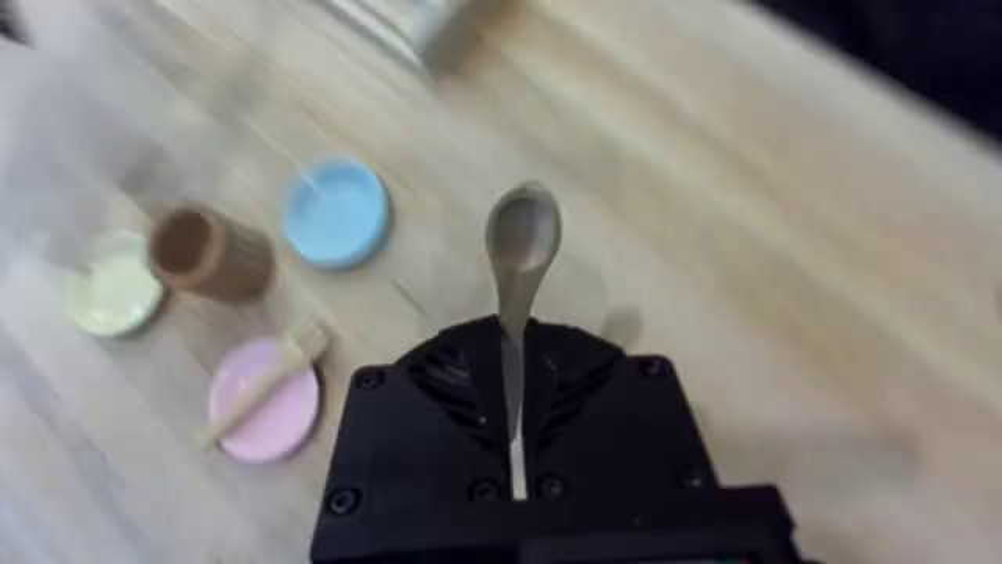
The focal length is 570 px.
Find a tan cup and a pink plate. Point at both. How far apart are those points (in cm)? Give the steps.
Tan cup: pixel (210, 253), depth ≈ 37.1 cm
Pink plate: pixel (266, 437), depth ≈ 38.4 cm
Difference in the image plane ≈ 12.8 cm
Depth difference = 38.4 − 37.1 = 1.3 cm
Distance = √(difference in the image plane² + depth difference²) = √(12.8² + 1.3²) = 12.9 cm
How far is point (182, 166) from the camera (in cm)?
45.8
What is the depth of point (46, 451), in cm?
41.6
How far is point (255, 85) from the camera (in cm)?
46.5
